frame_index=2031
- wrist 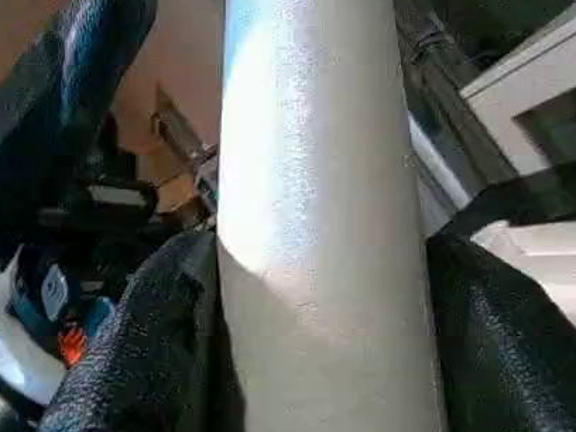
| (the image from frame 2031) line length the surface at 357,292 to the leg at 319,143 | 2.9cm. |
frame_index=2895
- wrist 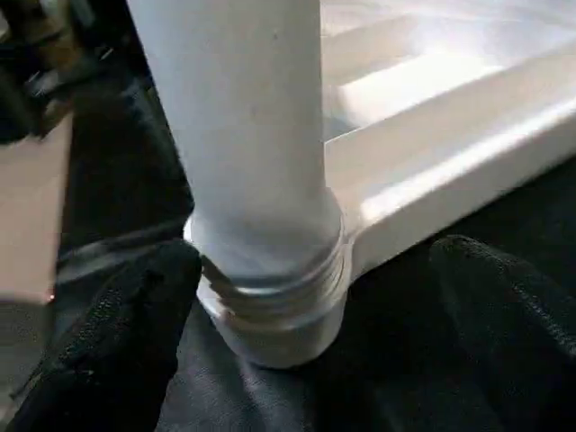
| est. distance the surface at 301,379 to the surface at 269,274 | 6.3cm. |
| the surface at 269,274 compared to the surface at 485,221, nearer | The surface at 269,274. |
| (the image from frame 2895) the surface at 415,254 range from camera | 17.3cm. |
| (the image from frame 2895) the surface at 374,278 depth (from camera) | 16.6cm. |
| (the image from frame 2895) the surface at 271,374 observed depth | 13.8cm. |
